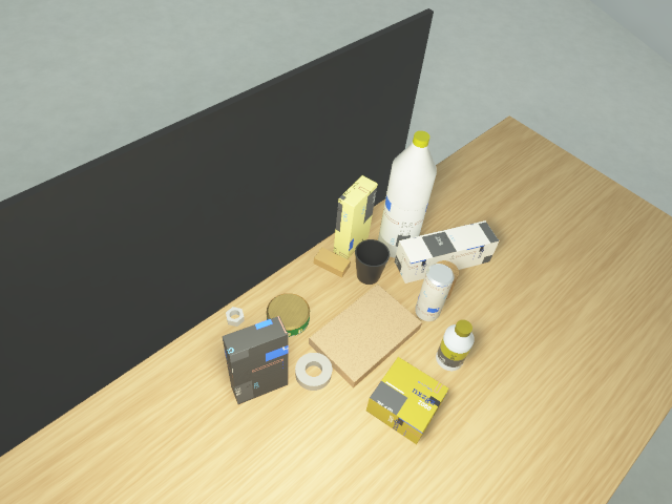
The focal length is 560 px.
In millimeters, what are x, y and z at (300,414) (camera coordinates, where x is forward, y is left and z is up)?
(1009, 62, -290)

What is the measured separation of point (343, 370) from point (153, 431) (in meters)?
0.344

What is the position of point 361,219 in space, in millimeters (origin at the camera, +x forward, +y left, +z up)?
(1178, -54, 67)

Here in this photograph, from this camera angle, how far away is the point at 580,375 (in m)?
1.091

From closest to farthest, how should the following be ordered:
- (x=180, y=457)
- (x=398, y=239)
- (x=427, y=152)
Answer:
1. (x=180, y=457)
2. (x=427, y=152)
3. (x=398, y=239)

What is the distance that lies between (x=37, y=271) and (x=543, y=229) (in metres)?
1.134

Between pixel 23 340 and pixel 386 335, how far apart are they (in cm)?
83.2

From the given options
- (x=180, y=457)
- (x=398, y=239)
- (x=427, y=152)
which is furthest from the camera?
(x=398, y=239)

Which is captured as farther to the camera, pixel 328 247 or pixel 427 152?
pixel 328 247

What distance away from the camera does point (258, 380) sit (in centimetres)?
97.6

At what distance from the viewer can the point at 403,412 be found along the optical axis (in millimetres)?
961

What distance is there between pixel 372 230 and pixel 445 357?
36.6cm

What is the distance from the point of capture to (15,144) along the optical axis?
252.3 cm

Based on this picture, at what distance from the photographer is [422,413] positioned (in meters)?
0.961

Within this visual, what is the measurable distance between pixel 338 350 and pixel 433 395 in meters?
0.196

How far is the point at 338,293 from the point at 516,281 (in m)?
0.395

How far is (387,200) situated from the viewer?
3.758 feet

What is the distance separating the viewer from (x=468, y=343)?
1016 mm

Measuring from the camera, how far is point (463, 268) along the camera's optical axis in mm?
1238

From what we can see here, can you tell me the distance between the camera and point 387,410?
963 millimetres

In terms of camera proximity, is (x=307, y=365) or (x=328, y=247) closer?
(x=307, y=365)

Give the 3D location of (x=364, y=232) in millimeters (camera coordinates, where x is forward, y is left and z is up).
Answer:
(1239, -64, 43)

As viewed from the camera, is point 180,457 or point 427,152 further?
point 427,152
